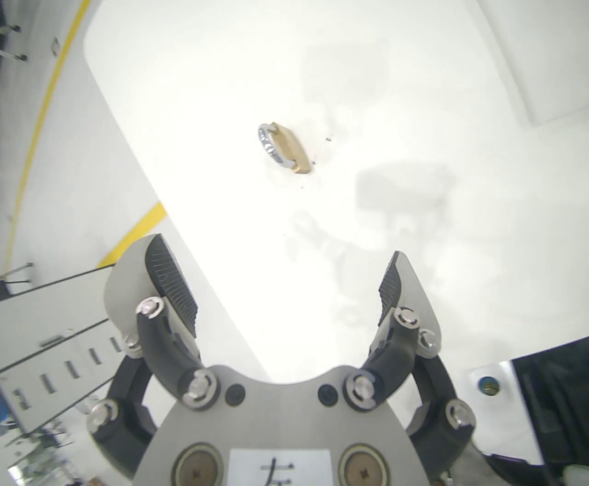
1. Would you say the white table at x=229, y=69 is behind the spot at pixel x=95, y=326, depth-wise, from the camera's view? Answer in JSON.
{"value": false}
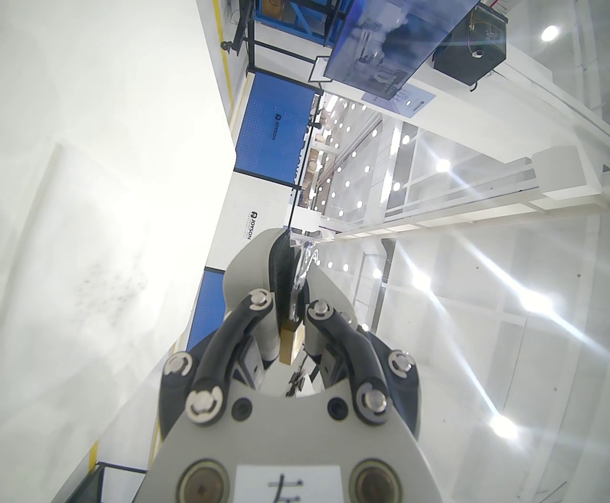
2. Would you say the spot at pixel x=536, y=374 is behind the spot at pixel x=421, y=198, depth-wise, from the camera's view? Answer in JSON.
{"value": false}
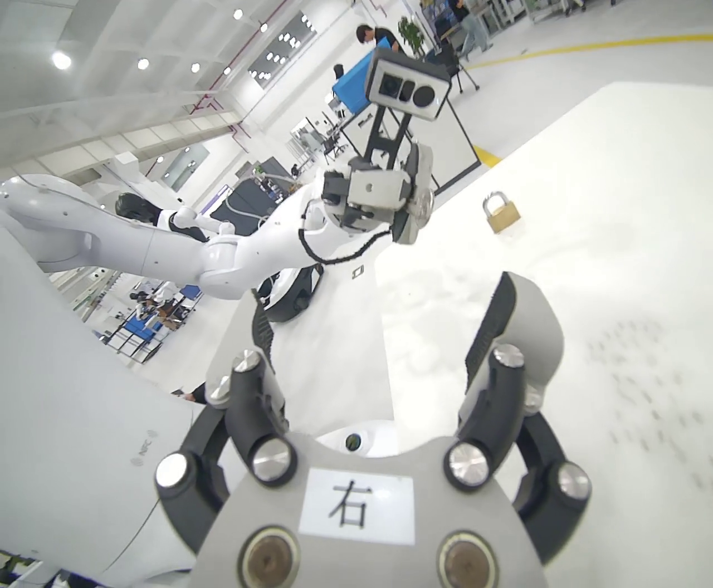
3. Would you say the spot at pixel x=442, y=388 is behind the brass padlock at x=501, y=213, depth-wise, from the camera's view? Answer in JSON.
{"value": false}
